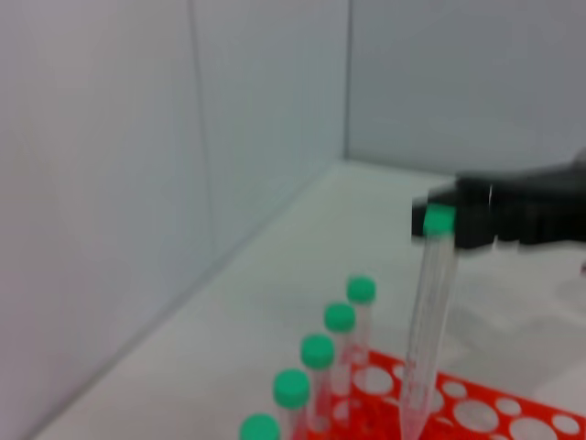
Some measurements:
**Question:** i need the depth for point x=106, y=216
No need to be exact. Reply in plain English.
**Answer:** About 45 centimeters from the camera.

**Question:** Measure how far point x=565, y=90 and point x=31, y=335 are from each other. No need to be exact. Reply in plain English.
**Answer:** Roughly 67 centimeters in a straight line.

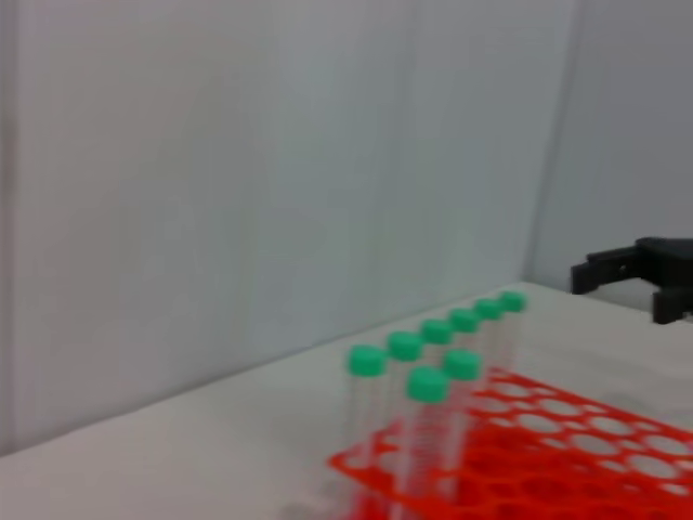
**Question:** i need the depth for point x=642, y=267
No need to be exact. Reply in plain English.
**Answer:** About 52 centimeters from the camera.

**Question:** Measure how far point x=646, y=315 and point x=223, y=394 are from each other. No need to be exact. Reply in plain English.
**Answer:** Roughly 61 centimeters in a straight line.

